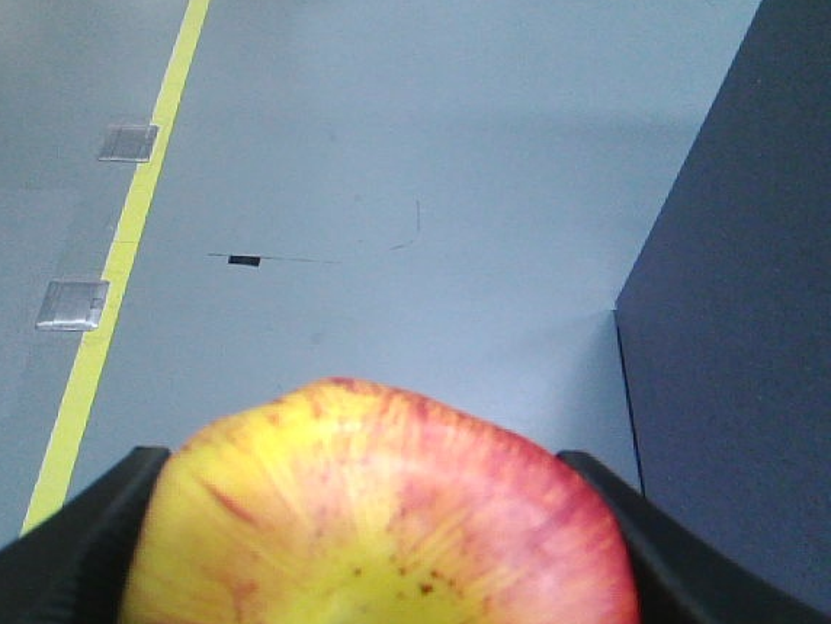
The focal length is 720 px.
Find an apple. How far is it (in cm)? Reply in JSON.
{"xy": [352, 537], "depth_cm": 8.9}
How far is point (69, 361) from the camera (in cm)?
134.2
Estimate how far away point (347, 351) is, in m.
1.33
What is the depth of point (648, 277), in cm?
117.8
